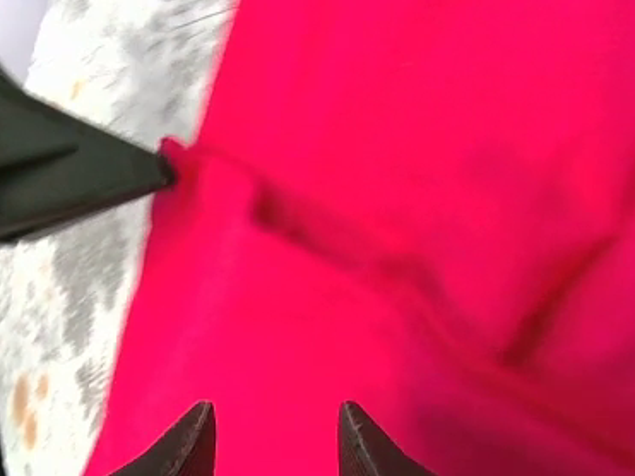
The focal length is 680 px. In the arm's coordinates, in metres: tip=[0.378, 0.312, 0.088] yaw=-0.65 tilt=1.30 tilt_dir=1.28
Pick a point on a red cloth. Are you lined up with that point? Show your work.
Red cloth: at (492, 125)
Spot straight below the gripper: (439, 432)
Error right in the image ≈ 0.027 m
Error up in the image ≈ 0.078 m
Image right, in the arm's axes = (cos(yaw), sin(yaw)) = (cos(-0.65), sin(-0.65)) = (0.796, -0.605)
Image up, in the arm's axes = (-sin(yaw), cos(yaw)) = (0.605, 0.796)
Move = error right * image right + error up * image up = 0.027 * (0.796, -0.605) + 0.078 * (0.605, 0.796) = (0.069, 0.046) m
Target = tip + move = (0.378, 0.312) + (0.069, 0.046) = (0.447, 0.358) m
Length of the move = sqrt(0.069^2 + 0.046^2) = 0.083 m
Lined up (within 0.02 m)? 0.083 >= 0.02, so no
